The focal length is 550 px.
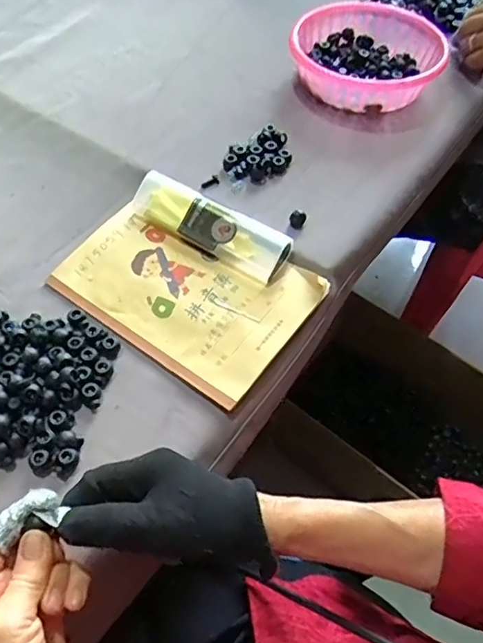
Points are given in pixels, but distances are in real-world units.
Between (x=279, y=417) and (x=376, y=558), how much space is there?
0.496 m

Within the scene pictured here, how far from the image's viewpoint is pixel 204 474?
1.129 feet

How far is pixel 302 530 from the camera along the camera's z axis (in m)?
0.335

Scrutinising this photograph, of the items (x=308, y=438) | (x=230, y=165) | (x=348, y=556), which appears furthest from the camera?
(x=308, y=438)

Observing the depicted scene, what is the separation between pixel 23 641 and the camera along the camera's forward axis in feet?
0.916

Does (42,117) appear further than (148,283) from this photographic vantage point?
Yes

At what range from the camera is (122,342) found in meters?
0.455

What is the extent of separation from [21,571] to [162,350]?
0.196 metres

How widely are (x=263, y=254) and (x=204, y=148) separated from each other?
163 millimetres

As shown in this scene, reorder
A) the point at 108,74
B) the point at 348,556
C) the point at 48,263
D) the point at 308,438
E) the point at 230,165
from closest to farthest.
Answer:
the point at 348,556
the point at 48,263
the point at 230,165
the point at 108,74
the point at 308,438

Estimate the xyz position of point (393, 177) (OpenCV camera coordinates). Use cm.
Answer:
(15.8, -15.0, 57.8)

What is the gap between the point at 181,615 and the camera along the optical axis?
16.82 inches

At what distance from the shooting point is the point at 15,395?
0.401 m

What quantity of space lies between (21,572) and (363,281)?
1022mm

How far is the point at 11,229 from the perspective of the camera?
0.527 m

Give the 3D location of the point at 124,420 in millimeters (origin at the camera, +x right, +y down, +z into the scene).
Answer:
(-90, 76, 417)

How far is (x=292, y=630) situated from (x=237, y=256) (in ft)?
0.975

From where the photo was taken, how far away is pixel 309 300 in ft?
1.528

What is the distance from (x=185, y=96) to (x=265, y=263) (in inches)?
10.66

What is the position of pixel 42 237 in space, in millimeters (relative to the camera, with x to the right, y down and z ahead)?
(-191, -81, 521)

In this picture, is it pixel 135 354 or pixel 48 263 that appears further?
pixel 48 263

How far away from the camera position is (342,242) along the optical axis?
0.510 metres

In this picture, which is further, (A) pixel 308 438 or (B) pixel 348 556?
(A) pixel 308 438
